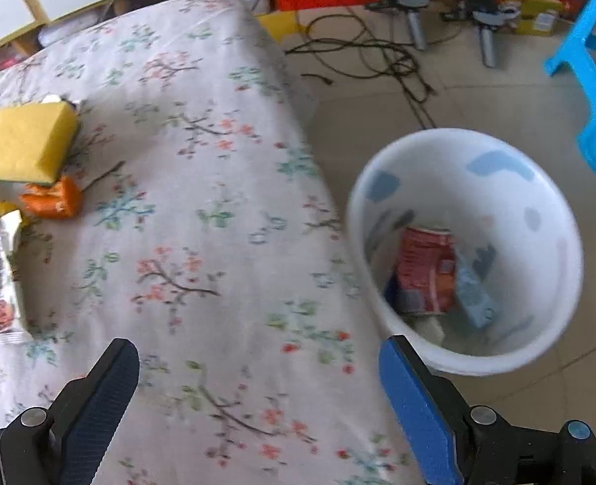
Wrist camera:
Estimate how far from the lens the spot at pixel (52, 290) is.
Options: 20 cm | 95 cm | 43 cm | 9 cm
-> 20 cm
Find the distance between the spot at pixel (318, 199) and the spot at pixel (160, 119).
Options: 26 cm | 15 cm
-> 15 cm
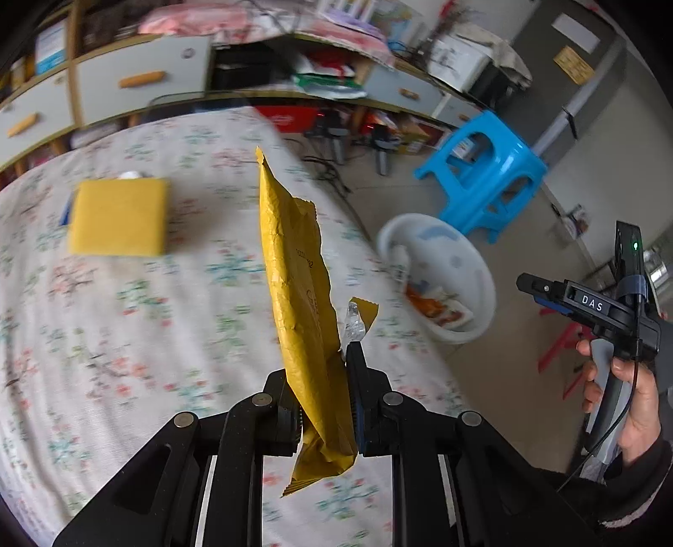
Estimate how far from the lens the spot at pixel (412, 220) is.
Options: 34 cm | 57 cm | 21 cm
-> 34 cm
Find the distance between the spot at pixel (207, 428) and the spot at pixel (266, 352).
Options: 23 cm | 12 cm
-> 12 cm
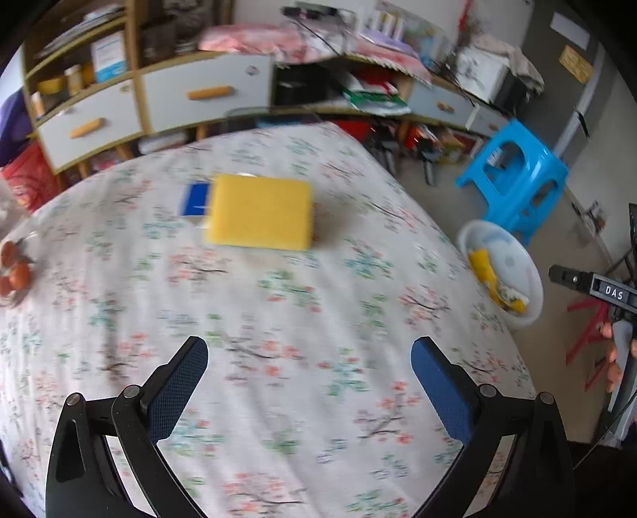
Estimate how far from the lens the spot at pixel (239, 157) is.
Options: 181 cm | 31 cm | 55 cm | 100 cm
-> 31 cm
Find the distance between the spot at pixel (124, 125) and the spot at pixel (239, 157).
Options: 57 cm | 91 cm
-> 57 cm
